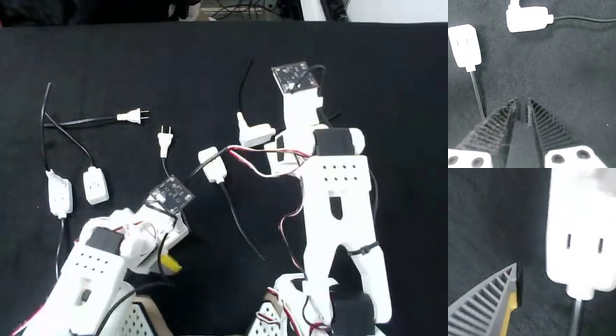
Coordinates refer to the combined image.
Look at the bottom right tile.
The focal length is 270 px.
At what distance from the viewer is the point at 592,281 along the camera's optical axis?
115 mm

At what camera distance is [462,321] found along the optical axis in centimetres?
9.3

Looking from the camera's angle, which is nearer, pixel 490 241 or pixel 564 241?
pixel 564 241

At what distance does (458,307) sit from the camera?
9.8 centimetres

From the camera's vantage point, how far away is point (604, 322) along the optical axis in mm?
133

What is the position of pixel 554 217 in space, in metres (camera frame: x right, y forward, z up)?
(0.009, 0.107, 0.013)

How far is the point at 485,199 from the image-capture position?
0.13 m

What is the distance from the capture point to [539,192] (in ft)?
0.40

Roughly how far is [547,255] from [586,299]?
33 millimetres

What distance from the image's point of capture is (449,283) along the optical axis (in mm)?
142

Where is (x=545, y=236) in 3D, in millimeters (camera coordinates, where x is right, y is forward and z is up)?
(6, 127, 7)

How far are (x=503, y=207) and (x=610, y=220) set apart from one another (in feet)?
0.16

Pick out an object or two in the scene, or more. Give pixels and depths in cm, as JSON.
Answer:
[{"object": "white outlet socket", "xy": [591, 229], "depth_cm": 10.6}]

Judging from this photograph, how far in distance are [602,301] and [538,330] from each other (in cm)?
3.5

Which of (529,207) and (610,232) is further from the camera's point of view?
(529,207)

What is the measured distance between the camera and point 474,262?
0.14 m

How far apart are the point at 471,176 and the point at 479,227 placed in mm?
24

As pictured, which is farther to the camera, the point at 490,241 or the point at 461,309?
the point at 490,241
